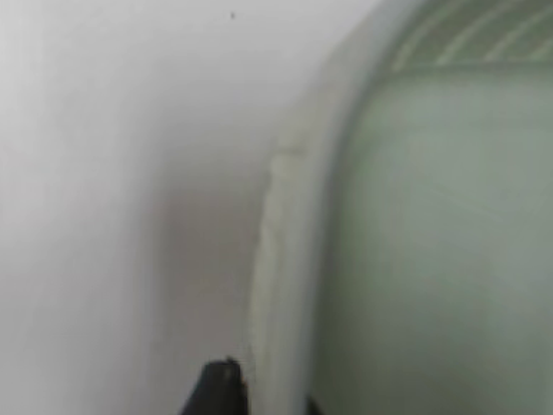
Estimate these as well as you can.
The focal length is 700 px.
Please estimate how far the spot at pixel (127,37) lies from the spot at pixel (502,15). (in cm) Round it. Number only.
9

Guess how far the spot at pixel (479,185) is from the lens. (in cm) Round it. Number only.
18

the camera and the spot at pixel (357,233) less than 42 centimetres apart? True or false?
true

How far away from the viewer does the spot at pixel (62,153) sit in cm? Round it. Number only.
19

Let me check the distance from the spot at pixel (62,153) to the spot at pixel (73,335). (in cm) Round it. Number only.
5

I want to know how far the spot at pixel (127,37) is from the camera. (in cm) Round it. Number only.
19

